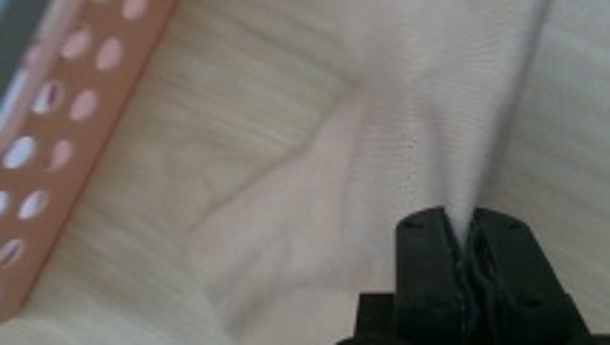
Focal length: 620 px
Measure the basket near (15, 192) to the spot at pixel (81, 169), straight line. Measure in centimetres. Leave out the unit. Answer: 2.5
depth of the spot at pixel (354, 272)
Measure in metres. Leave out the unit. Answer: 0.171
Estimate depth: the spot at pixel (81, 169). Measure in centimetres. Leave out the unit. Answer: 19.2
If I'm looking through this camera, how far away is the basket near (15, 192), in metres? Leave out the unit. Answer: 0.169
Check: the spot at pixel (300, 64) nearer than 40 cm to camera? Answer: yep
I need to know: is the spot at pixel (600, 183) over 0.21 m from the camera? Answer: nope
